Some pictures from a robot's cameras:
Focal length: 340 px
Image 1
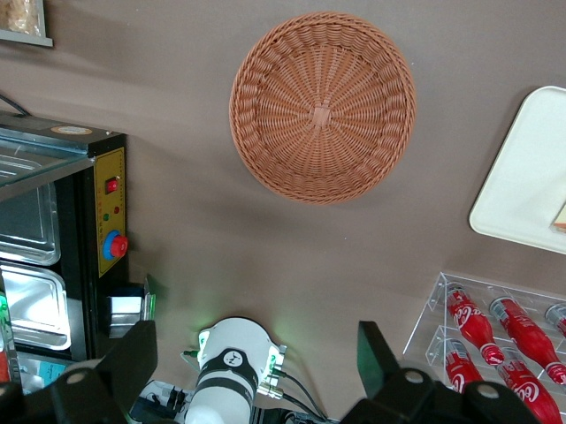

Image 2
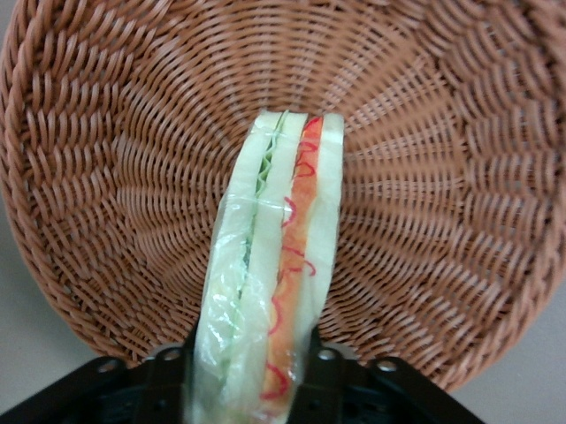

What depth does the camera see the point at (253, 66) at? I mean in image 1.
21.1 inches
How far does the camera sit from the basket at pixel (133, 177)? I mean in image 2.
8.7 inches
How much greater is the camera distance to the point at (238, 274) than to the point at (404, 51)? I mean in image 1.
7.2 inches
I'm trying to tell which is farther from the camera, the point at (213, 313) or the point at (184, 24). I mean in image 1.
The point at (213, 313)
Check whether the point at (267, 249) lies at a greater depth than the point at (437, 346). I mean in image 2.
No
